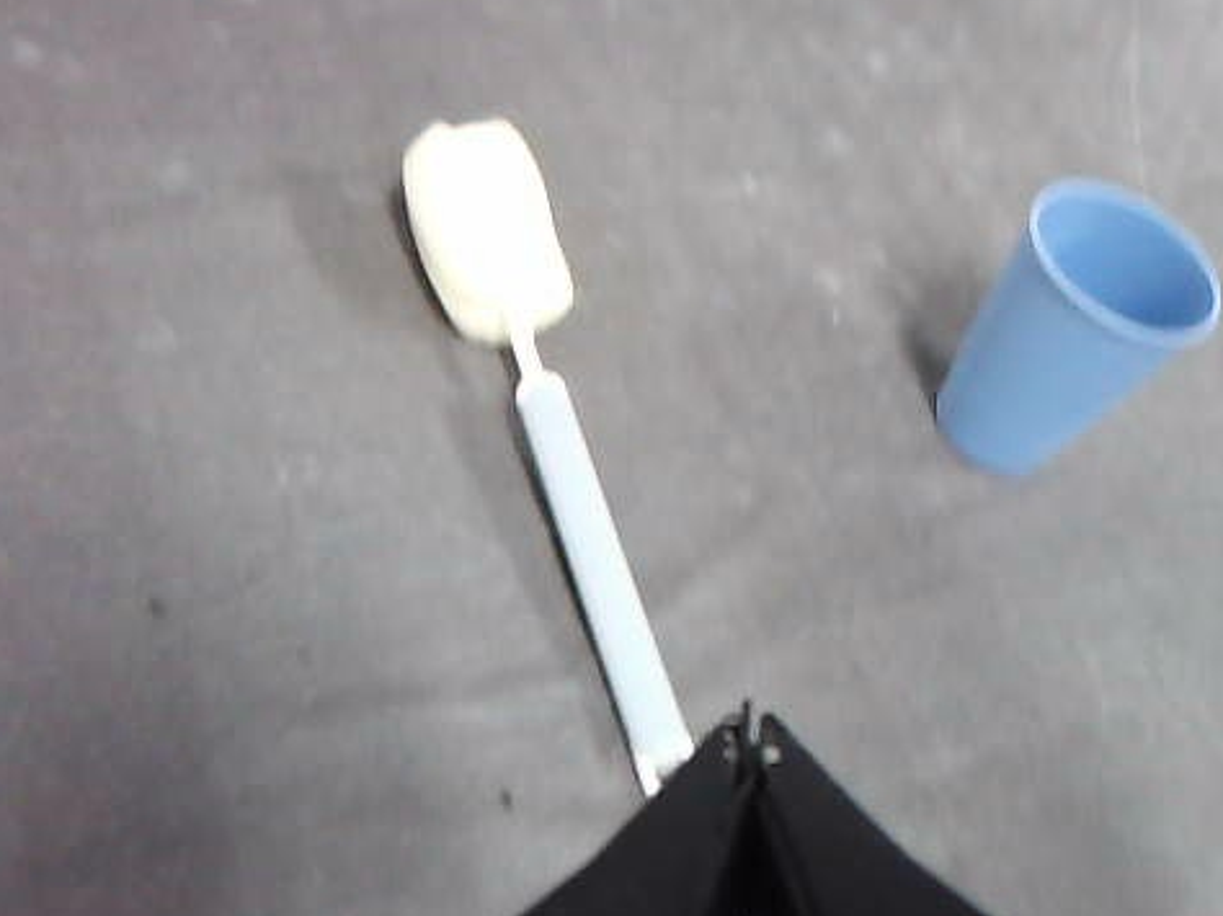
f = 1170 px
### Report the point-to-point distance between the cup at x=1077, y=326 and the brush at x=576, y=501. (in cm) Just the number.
19.2

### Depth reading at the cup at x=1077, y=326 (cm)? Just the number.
42.8

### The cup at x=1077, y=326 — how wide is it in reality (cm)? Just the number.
6.9

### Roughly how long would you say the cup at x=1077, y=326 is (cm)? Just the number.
12.3

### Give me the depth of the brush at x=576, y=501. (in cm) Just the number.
41.1

